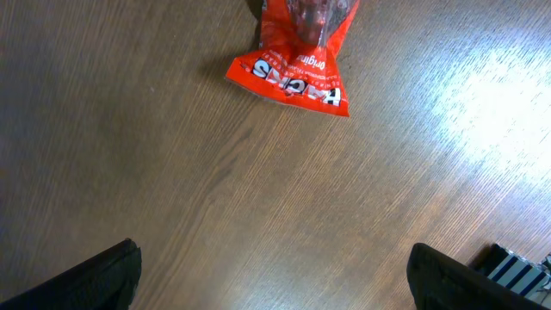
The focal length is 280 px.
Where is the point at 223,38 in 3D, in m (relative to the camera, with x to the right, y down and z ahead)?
(-0.050, -0.117, 0.282)

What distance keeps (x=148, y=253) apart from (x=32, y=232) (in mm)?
155

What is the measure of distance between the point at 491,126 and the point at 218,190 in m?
0.306

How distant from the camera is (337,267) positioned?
35.0 cm

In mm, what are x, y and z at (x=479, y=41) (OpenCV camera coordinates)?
(202, -110, 270)

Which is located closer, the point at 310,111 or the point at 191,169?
the point at 310,111

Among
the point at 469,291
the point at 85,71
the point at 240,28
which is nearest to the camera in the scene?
the point at 469,291

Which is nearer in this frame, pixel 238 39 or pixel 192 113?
pixel 238 39

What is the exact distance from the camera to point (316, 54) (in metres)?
0.241

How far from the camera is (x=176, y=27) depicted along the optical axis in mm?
282

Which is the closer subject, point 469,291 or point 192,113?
point 469,291

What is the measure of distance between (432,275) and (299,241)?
27.2cm

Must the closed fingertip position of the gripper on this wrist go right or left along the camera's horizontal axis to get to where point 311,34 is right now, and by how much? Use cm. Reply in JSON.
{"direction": "right", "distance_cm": 3.3}

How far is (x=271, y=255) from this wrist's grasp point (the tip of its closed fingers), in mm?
271

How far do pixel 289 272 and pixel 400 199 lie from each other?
0.164 metres

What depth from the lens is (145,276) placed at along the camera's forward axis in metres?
0.370

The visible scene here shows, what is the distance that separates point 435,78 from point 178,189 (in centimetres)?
30.5

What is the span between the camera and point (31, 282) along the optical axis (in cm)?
38.4

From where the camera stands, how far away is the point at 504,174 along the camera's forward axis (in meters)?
0.305

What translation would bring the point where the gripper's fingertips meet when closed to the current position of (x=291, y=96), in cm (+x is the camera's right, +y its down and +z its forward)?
(1.7, -8.8, 16.3)

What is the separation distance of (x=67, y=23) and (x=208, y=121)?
0.575ft

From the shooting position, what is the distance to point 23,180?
1.116 feet

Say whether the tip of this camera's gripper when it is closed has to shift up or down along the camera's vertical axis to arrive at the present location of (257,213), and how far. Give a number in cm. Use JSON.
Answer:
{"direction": "down", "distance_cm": 3.7}

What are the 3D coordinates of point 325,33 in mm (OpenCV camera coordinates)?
(45, -104, 240)

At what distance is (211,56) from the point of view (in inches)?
11.32

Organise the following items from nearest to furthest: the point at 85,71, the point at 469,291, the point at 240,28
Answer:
the point at 469,291 → the point at 240,28 → the point at 85,71

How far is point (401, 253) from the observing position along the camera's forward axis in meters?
0.340
